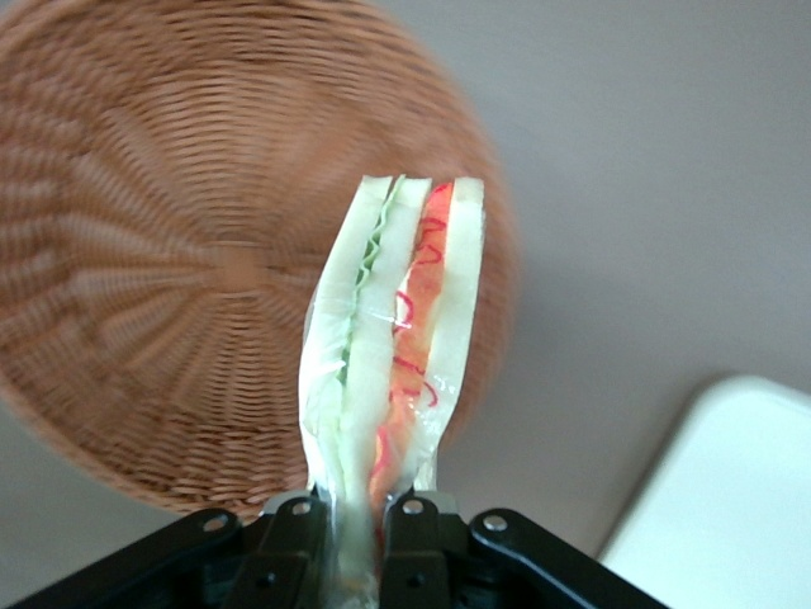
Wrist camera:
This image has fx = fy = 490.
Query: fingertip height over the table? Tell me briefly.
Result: The drop is 15.3cm.
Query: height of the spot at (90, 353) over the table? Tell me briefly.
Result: It's 1.5cm up.
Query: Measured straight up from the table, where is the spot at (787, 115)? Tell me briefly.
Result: It's 0.0cm up.
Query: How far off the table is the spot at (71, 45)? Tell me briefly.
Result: Its height is 4.2cm.
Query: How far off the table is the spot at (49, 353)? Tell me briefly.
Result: It's 2.9cm up.
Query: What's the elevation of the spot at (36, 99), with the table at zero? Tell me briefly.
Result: It's 3.7cm up.
